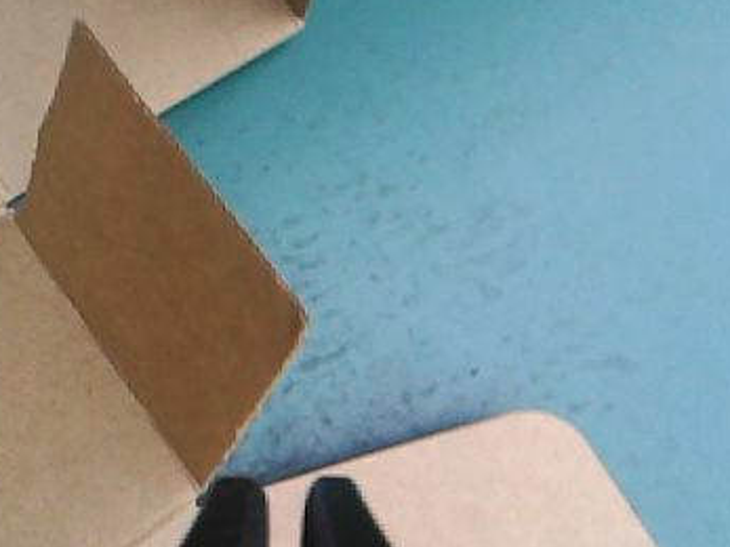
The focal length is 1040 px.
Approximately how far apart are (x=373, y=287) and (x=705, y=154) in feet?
0.40

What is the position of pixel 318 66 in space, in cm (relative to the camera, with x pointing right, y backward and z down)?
(-1.4, -31.7, -6.3)

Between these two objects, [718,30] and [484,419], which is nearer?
[484,419]

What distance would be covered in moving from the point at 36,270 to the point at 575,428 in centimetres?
16.4

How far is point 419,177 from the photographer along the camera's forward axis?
0.32 meters

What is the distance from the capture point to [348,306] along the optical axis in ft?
1.00

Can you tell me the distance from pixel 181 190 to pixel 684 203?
188 mm

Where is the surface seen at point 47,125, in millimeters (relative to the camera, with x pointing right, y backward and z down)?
(-77, -248, -36)

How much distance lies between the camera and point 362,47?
0.32m

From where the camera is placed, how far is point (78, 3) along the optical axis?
299 mm

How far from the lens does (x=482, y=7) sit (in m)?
0.34

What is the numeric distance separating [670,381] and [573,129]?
8.4 cm

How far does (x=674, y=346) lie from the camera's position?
33.2 cm

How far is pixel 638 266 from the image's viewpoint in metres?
0.33

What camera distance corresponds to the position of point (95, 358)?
28.2 centimetres

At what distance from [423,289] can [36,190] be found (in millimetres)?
117

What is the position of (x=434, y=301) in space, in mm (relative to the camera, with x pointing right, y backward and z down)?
(21, -313, 8)

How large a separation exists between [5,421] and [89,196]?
7.1 cm

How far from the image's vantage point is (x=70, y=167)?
0.809ft

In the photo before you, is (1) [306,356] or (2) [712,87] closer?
(1) [306,356]
